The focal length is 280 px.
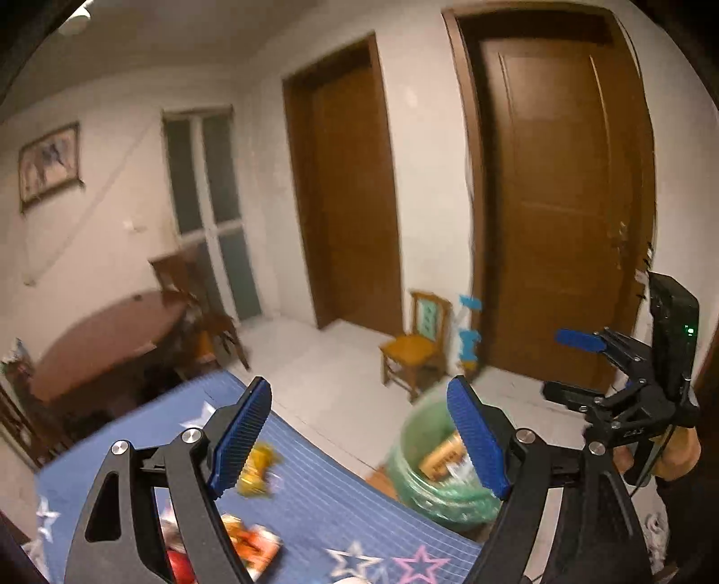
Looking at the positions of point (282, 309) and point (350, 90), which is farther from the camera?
point (282, 309)

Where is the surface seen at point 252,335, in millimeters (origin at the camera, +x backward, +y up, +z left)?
(-2349, -259, 972)

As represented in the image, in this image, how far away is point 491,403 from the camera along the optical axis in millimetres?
1290

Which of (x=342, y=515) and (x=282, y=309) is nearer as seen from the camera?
(x=342, y=515)

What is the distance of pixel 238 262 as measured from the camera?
89.37 inches

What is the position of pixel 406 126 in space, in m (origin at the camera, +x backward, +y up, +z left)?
(-1.160, 0.909, -0.233)

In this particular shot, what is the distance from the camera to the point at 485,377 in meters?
1.48

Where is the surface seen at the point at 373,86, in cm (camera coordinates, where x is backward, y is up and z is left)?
(-130.2, 137.0, -8.6)

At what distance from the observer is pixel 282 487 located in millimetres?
352

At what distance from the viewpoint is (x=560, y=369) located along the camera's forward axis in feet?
4.08

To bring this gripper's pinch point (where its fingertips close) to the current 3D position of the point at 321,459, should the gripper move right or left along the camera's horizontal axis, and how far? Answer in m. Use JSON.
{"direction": "left", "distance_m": 0.064}

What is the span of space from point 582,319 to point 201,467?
1.58 metres

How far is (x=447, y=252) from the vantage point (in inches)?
51.25

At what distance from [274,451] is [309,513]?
0.14m

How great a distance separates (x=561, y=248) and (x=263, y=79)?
247.7 centimetres

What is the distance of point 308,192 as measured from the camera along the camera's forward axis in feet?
6.23

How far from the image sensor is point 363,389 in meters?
1.58

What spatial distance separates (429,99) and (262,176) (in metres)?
1.56

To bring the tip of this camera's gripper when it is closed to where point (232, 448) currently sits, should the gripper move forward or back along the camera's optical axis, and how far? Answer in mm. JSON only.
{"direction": "back", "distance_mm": 55}

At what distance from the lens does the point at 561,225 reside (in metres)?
1.02

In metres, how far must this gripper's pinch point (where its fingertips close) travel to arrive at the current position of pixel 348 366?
1.71

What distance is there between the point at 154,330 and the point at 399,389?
1.31m

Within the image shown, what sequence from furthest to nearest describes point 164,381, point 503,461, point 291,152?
point 291,152
point 164,381
point 503,461

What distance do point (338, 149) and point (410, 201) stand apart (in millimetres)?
787

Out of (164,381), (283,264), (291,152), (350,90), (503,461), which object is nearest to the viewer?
(503,461)

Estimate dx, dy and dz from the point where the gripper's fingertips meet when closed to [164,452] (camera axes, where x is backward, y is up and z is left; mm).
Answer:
(69, -11, 62)

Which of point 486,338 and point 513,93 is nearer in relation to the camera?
point 513,93
